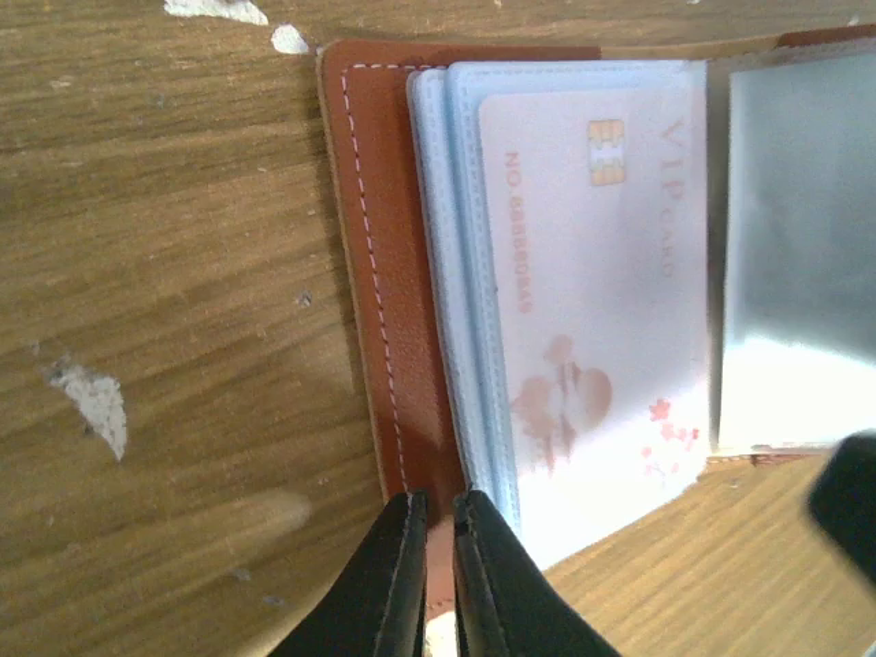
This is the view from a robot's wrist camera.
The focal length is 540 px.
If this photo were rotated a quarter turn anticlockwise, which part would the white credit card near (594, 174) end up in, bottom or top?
Top.

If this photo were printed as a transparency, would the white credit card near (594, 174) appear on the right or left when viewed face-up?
Right.

